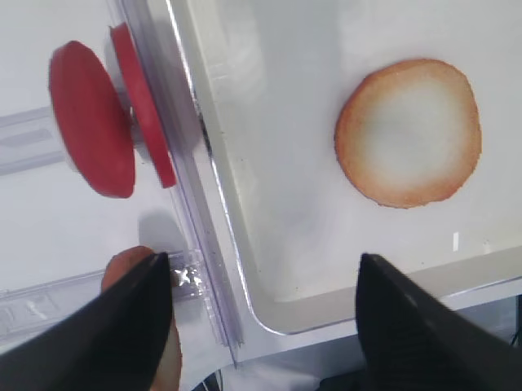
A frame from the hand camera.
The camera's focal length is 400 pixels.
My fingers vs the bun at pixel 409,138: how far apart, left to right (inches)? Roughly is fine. right 4
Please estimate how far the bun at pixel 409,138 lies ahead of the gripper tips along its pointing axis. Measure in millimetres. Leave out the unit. 146
